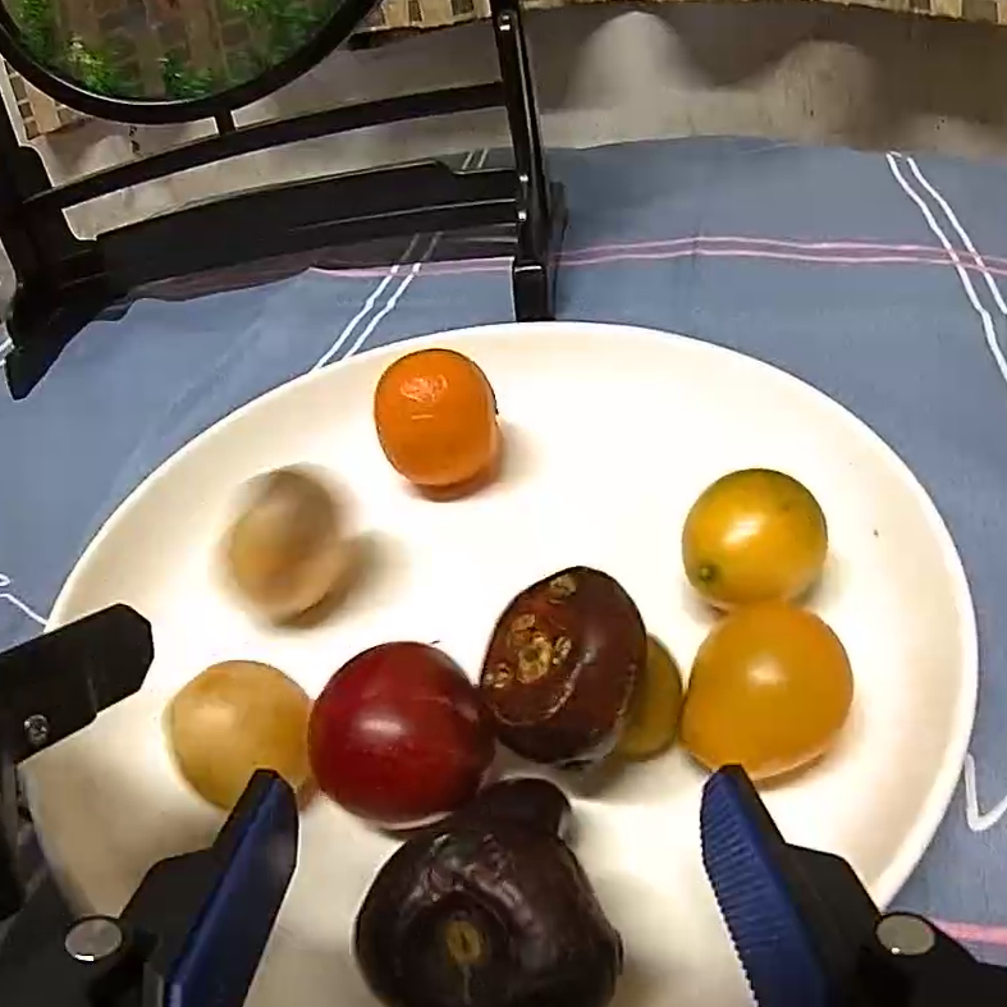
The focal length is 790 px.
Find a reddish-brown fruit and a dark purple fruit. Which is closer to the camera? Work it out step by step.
Reddish-brown fruit: pixel (559, 663), depth ~ 15.7 cm
Dark purple fruit: pixel (490, 937), depth ~ 12.2 cm
Comparison: 12.2 < 15.7
Closer: dark purple fruit
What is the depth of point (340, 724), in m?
0.164
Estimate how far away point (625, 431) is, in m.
0.265
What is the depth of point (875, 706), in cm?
17.2
